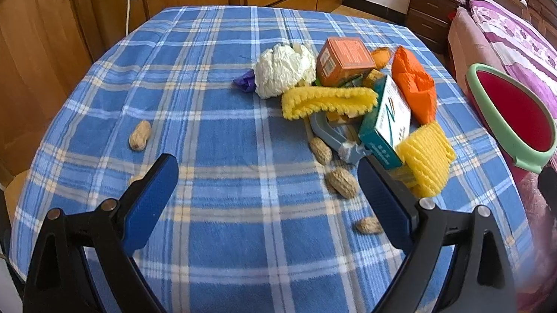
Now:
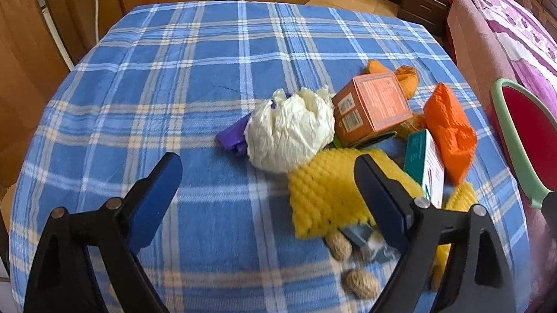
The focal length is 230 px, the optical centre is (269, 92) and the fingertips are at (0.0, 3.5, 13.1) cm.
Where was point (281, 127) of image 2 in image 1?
[277, 59]
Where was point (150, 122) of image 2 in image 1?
[183, 74]
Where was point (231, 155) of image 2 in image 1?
[242, 91]
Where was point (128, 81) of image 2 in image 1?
[164, 52]
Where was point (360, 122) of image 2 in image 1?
[334, 65]
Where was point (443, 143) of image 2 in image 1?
[404, 85]
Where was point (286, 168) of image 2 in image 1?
[280, 88]
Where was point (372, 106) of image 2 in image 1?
[341, 54]
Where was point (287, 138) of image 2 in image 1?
[281, 66]
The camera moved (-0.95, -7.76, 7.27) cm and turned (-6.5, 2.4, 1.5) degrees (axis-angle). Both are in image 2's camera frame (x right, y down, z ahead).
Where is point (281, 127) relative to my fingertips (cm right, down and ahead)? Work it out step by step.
Match in image 1: (277, 59)
Lens distortion: small
With the camera's turn undone = (277, 59) rotated by (6.5, -2.4, -1.5) degrees = (266, 32)
Shift in y = 32 − 127 = -95 px
Pixels from centre = 32 − 92 = -60 px
Depth = (focal length × move down − pixels from centre × move ahead) ÷ shift = (230 × (-7.76) − (-60) × 7.27) ÷ (-95) = (-1784.8 − (-436.2)) ÷ (-95) = -1348.6 ÷ (-95) = 14.2 cm
Right of the camera = (x − centre x) × depth ÷ focal length = (281 − 269) × 14.2 ÷ 230 = 0.7 cm
Down from the camera = (y − centre y) × depth ÷ focal length = (127 − 92) × 14.2 ÷ 230 = 2.2 cm
Offset = (right, down, depth) − fingertips = (0.7, 2.2, 14.2) − (0.0, 3.5, 13.1) = (0.7, -1.3, 1.1) cm
Would the fingertips close on that exact spot? maybe
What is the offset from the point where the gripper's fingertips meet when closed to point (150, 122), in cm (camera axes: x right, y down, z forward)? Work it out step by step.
Match in image 1: (183, 74)
Lens distortion: significant, but it mostly cancels in the depth
With the camera's turn undone = (183, 74) rotated by (6.5, -2.4, -1.5) degrees = (170, 49)
Shift in y = 49 − 122 = -73 px
Pixels from centre = 49 − 92 = -43 px
Depth = (focal length × move down − pixels from centre × move ahead) ÷ shift = (230 × (-7.76) − (-43) × 7.27) ÷ (-73) = (-1784.8 − (-312.61)) ÷ (-73) = -1472.19 ÷ (-73) = 20.2 cm
Right of the camera ≈ -11.6 cm
Down from the camera ≈ 2.9 cm
Offset = (right, down, depth) − fingertips = (-11.6, 2.9, 20.2) − (0.0, 3.5, 13.1) = (-11.6, -0.6, 7.1) cm
Would the fingertips close on that exact spot? no
